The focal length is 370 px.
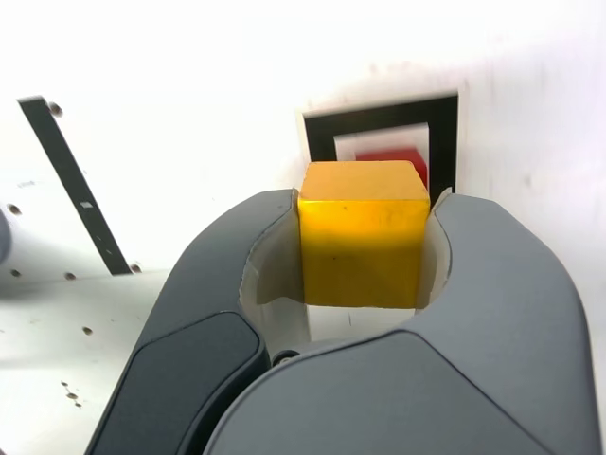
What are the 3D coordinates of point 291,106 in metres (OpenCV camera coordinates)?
(-0.006, -0.078, 0.238)

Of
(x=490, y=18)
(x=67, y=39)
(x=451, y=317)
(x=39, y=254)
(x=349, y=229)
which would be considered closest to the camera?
(x=451, y=317)

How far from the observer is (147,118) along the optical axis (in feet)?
0.816

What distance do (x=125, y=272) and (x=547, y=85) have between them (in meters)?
0.339

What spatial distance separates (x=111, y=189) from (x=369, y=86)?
20.1 cm

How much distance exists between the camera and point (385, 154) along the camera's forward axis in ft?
0.819

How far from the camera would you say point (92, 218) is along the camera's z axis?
29.3 cm

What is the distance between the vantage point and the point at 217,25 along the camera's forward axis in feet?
0.714

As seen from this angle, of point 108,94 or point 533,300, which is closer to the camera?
point 533,300

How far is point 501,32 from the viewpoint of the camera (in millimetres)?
209

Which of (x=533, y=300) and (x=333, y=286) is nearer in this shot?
(x=533, y=300)

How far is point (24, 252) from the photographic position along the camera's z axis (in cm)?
31.5

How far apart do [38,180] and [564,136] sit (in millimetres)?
373

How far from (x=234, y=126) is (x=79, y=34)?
0.353 ft

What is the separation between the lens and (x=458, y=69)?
0.723 ft

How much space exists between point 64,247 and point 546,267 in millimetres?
342

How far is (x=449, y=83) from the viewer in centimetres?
22.5

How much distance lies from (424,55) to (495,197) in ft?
0.364

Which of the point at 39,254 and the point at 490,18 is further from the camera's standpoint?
the point at 39,254

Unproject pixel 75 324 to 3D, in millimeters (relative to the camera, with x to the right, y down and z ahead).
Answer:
(-218, 94, 356)

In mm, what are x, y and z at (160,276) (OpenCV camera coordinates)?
(-120, 41, 317)

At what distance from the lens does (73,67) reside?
0.773 ft

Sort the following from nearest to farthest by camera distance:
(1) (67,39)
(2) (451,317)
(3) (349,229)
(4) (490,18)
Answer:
(2) (451,317)
(3) (349,229)
(4) (490,18)
(1) (67,39)
